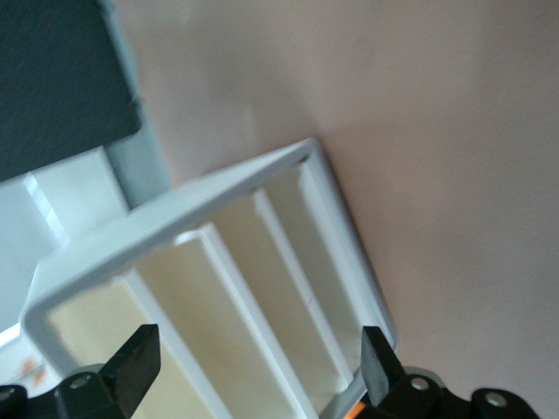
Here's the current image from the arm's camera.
How much farther away does the spot at pixel (257, 170) sit than the spot at pixel (143, 295) (mm)? Just the number.
Answer:
68
How much farther away does the spot at pixel (165, 11) sit than the spot at pixel (406, 80) (mm)? Just the number.
Answer:
203
Is it the spot at pixel (152, 312) or the spot at pixel (386, 320) that's farther from the camera?
Answer:
spot at pixel (386, 320)
